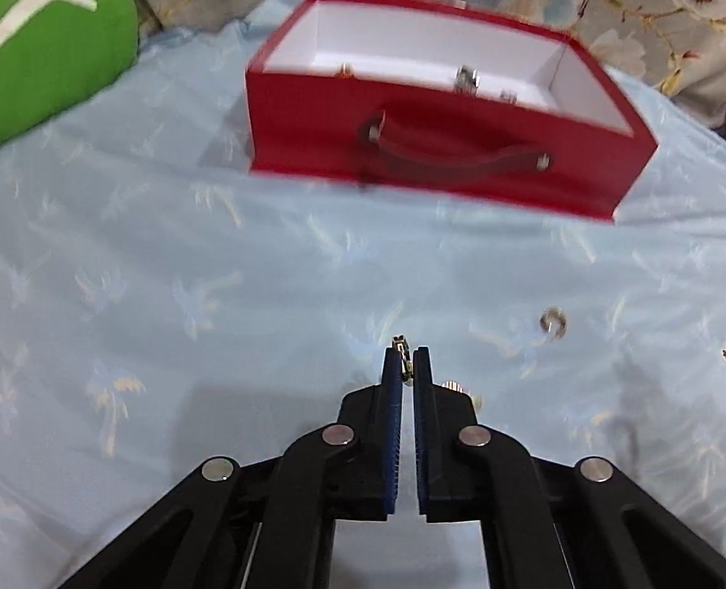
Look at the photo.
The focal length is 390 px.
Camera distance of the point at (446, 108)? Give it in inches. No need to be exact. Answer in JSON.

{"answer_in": 9}

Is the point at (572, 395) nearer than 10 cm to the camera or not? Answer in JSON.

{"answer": false}

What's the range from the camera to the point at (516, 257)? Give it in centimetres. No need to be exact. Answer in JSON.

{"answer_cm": 26}

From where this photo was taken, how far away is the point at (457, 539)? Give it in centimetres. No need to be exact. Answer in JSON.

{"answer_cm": 15}

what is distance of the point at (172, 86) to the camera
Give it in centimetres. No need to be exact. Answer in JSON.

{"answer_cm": 36}

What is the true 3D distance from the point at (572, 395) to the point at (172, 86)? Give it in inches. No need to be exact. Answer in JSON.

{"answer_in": 19}

